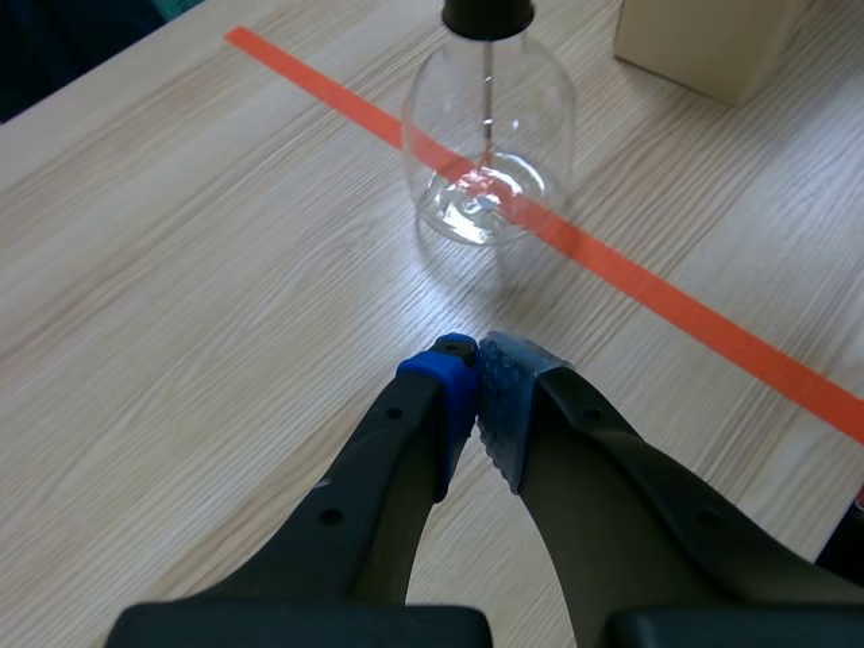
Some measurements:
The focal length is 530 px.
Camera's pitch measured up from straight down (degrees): 30
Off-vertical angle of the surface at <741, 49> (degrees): 1
